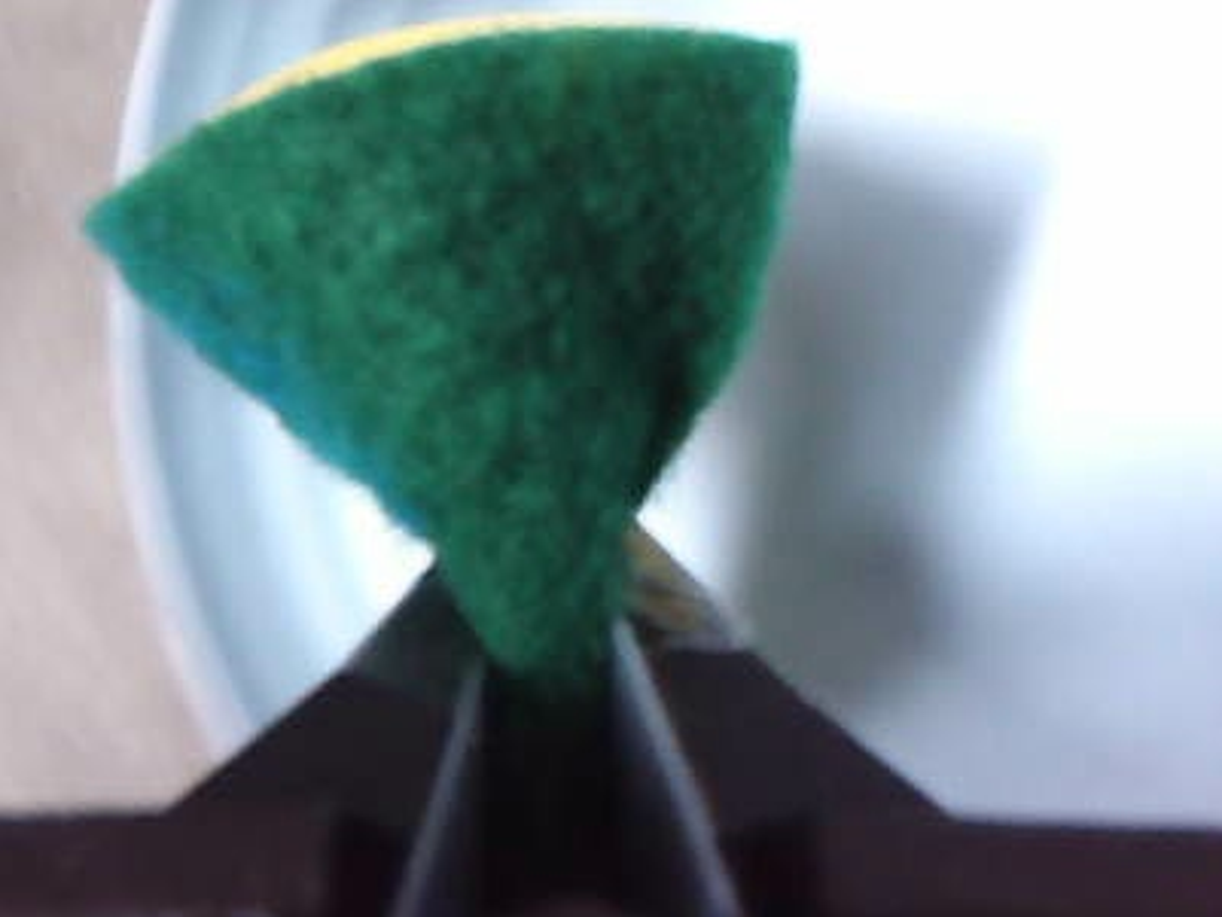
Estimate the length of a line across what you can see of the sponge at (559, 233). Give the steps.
Real size ~ 4.9 cm
Edge pixels: (329, 459), (759, 40)
Size in the image = sqrt((759 - 329)**2 + (459 - 40)**2) = 600 px
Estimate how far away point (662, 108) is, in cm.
10.7
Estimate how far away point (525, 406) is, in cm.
10.0
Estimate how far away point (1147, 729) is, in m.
0.197
